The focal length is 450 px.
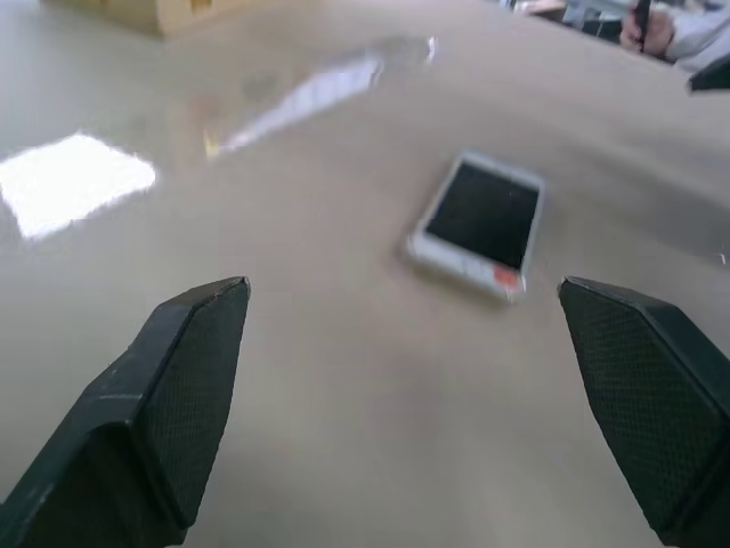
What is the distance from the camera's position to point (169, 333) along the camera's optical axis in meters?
0.068

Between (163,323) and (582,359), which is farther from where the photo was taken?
(582,359)

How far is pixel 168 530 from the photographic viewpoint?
0.067 m

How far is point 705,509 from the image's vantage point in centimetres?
6.1

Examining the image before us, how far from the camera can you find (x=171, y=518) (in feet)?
0.217

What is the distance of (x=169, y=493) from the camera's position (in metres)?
0.063

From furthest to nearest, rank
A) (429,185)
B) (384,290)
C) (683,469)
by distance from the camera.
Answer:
(429,185)
(384,290)
(683,469)

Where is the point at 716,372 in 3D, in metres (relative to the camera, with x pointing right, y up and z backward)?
(0.050, -0.014, -0.063)

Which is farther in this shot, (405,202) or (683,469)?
(405,202)

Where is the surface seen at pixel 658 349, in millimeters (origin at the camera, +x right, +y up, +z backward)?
(45, -11, -68)

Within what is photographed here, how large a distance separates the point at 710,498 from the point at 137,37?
391 mm

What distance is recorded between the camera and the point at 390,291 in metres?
0.187

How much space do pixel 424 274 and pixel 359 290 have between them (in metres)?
0.033

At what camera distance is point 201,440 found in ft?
0.237

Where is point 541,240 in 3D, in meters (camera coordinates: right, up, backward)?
(0.091, 0.018, -0.232)

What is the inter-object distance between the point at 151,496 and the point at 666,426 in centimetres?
7.4

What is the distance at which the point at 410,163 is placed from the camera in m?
0.261

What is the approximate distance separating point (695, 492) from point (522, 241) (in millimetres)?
171

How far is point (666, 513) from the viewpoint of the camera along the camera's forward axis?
0.065 m

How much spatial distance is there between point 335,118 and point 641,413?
25.3cm

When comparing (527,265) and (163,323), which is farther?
(527,265)

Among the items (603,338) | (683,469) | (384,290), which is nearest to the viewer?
(683,469)
